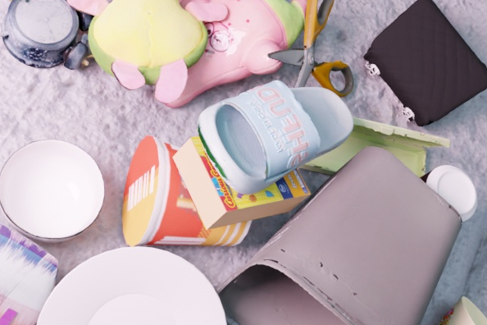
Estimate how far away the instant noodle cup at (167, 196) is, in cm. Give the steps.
Edges: (121, 221), (250, 221)
Actual span ~ 14.7 cm
Span in the image = 250 - 121 = 129 px
Focal length ~ 750 px
Distance from the camera = focal length * actual span / span in the image = 750 * 14.7 / 129 = 85.5 cm
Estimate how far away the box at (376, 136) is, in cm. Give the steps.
Edges: (302, 168), (449, 140)
Actual span ~ 19.6 cm
Span in the image = sqrt((449 - 302)**2 + (168 - 140)**2) = 150 px
Distance from the camera = focal length * actual span / span in the image = 750 * 19.6 / 150 = 98.0 cm
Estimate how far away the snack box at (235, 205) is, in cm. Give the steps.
Edges: (173, 154), (305, 199)
Actual span ~ 15.1 cm
Span in the image = sqrt((305 - 173)**2 + (199 - 154)**2) = 139 px
Distance from the camera = focal length * actual span / span in the image = 750 * 15.1 / 139 = 81.5 cm
